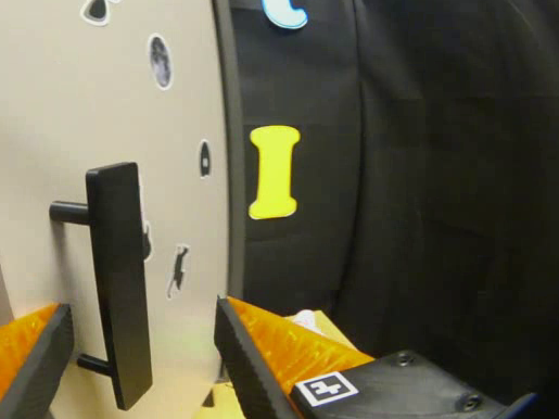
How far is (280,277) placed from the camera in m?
1.048

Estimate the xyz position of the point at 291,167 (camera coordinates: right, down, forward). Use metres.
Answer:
(0.035, -0.127, 0.972)

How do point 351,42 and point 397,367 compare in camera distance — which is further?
point 351,42

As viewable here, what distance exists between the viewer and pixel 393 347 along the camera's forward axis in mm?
1030

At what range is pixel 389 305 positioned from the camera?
1.067 m

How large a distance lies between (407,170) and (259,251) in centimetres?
49.4

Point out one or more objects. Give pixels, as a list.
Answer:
- cabinet door (77,109)

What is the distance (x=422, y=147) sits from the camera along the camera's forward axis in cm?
93.0

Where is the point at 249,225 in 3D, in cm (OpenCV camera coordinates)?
(-8.0, 4.8, 96.1)

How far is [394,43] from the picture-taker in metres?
0.914

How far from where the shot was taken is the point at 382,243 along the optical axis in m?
1.088

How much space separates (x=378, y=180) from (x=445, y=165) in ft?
0.815

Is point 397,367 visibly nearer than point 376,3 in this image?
Yes

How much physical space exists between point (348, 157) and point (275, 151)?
0.813ft

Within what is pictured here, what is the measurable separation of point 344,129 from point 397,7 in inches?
17.91

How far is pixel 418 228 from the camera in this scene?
977mm

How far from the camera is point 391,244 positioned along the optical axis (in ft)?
3.485
